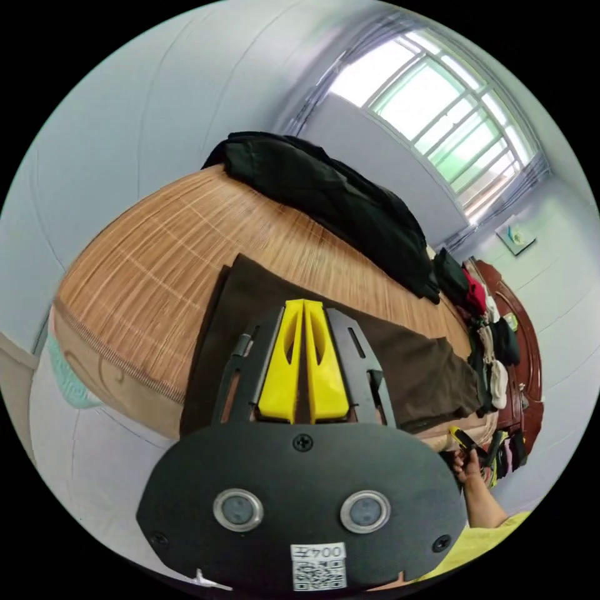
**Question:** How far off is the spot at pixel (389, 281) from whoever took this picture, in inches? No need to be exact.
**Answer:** 27 inches, roughly.

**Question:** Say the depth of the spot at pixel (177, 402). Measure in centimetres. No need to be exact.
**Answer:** It's about 19 centimetres away.

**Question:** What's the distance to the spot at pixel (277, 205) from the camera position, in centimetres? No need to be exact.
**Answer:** Close to 52 centimetres.

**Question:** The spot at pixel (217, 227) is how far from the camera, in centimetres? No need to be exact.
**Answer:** 34 centimetres or so.

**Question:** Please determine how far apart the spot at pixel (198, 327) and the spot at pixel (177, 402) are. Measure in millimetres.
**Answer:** Roughly 118 millimetres in a straight line.

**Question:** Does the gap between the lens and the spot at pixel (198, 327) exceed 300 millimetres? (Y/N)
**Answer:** N

